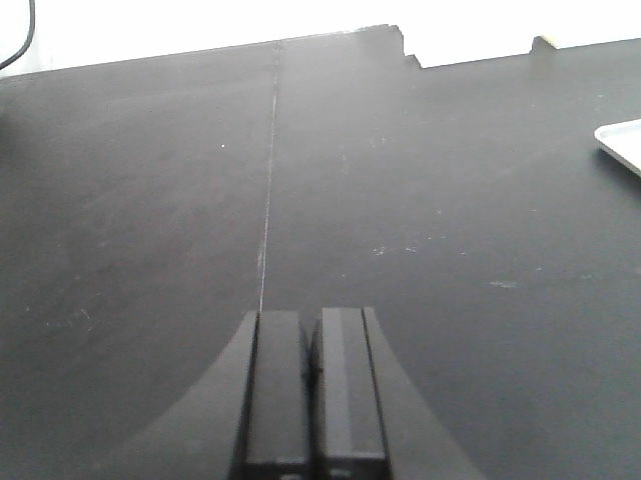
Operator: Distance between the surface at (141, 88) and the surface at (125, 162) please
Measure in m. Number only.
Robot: 0.218
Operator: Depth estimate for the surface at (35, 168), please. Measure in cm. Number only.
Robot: 51.1
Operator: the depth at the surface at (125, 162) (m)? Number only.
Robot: 0.496
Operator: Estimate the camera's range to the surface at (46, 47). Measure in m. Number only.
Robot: 0.778
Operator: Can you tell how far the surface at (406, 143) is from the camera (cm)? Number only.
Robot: 45.3
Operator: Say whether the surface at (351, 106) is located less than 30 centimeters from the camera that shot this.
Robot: No.
